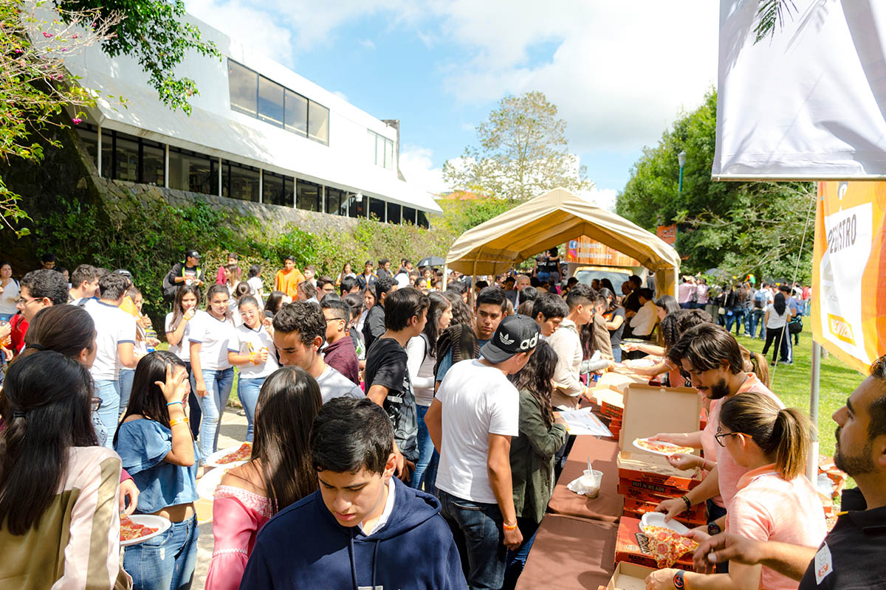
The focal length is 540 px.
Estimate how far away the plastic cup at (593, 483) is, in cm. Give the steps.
Opposite edges: (591, 469), (591, 498)
True size: about 17.7 cm
Apparent size = 498 - 469 = 29 px
Distance from the camera = focal length * true size / apparent size = 540 * 17.7 / 29 = 329.6 cm
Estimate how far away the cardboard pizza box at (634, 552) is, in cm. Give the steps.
Opposite edges: (614, 544), (691, 554)
True size: about 36.5 cm
Apparent size = sqrt((691 - 614)^2 + (554 - 544)^2) = 78 px
Distance from the camera = focal length * true size / apparent size = 540 * 36.5 / 78 = 252.7 cm
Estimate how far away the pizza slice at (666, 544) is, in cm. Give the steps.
Opposite edges: (648, 545), (699, 545)
True size: about 22.8 cm
Apparent size = 699 - 648 = 51 px
Distance from the camera = focal length * true size / apparent size = 540 * 22.8 / 51 = 241.4 cm
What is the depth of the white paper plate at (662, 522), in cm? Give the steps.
Opposite edges: (639, 524), (689, 528)
True size: about 25.7 cm
Apparent size = sqrt((689 - 639)^2 + (528 - 524)^2) = 50 px
Distance from the camera = focal length * true size / apparent size = 540 * 25.7 / 50 = 277.6 cm
